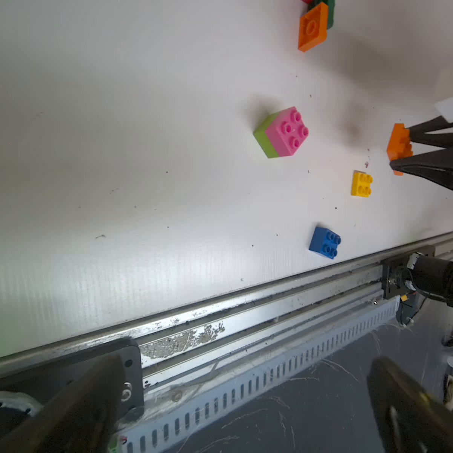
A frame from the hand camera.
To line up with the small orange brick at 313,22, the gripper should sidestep right.
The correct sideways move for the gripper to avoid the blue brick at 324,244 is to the left.
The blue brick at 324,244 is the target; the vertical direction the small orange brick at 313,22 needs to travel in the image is down.
